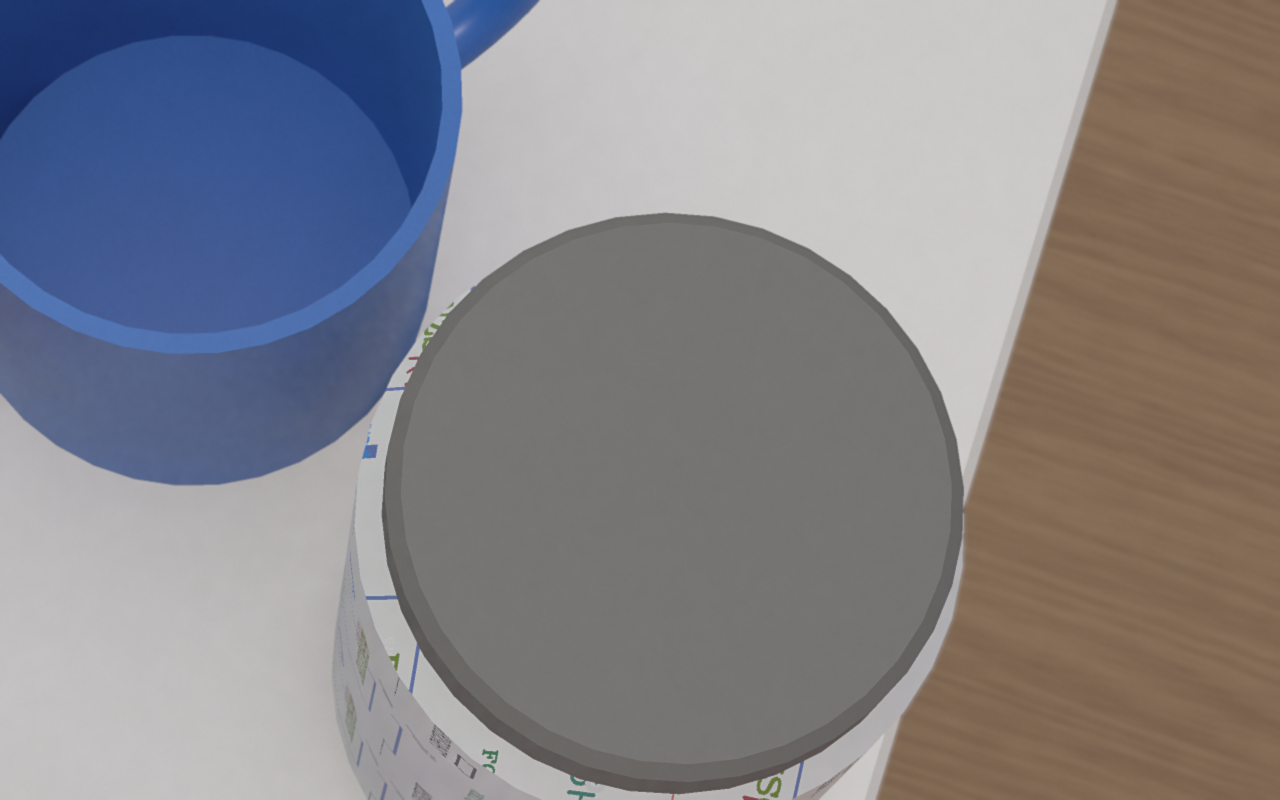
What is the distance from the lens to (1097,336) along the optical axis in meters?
1.46

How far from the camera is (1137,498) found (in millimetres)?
1446

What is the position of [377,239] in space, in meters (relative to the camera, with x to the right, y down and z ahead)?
(-0.044, -0.027, 0.666)

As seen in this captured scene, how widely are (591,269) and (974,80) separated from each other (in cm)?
18.1

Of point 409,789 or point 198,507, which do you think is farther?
point 198,507

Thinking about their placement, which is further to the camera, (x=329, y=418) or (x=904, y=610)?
(x=329, y=418)

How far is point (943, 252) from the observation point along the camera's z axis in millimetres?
680

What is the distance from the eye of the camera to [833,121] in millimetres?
684

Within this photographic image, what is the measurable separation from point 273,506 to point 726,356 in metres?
0.15

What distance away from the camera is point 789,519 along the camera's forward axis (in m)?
0.52

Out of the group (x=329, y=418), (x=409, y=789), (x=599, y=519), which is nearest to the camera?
(x=599, y=519)

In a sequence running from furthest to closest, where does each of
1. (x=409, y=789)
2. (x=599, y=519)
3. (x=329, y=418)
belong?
(x=329, y=418) > (x=409, y=789) > (x=599, y=519)

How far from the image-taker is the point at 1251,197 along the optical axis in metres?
1.48

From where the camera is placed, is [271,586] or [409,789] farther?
[271,586]

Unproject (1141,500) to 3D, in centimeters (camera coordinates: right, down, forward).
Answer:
(18.3, 3.7, 144.6)

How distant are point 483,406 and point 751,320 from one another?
3.8cm

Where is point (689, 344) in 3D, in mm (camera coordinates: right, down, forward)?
(7, -7, 523)

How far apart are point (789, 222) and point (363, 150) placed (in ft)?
0.24

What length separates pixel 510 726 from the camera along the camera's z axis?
1.675 ft

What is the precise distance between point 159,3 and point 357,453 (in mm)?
81

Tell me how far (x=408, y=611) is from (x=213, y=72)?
0.18 m

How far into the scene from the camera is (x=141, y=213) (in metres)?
0.66

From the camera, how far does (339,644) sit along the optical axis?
60.8 cm
